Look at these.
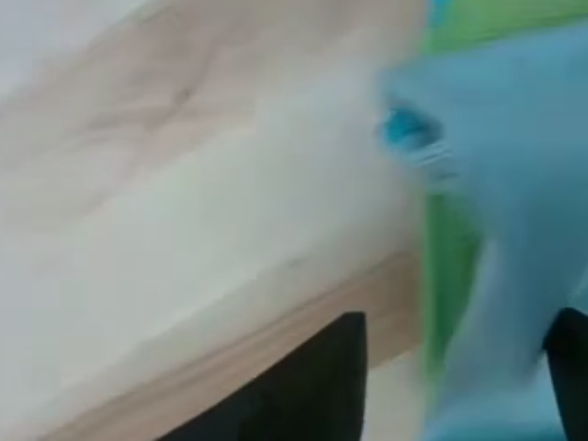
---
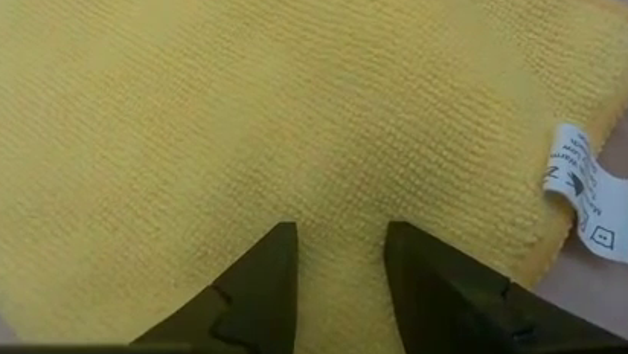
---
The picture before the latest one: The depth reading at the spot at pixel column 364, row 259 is 174 millimetres.
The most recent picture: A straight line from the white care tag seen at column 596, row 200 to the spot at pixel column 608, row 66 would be 32 millimetres long.
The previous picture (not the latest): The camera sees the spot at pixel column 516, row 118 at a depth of 126 millimetres.
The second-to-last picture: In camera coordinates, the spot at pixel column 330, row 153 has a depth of 174 millimetres.
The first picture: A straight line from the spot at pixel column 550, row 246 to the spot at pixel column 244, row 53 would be 105 millimetres long.
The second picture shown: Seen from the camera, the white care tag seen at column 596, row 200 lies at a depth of 109 millimetres.
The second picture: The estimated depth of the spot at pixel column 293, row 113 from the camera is 118 millimetres.
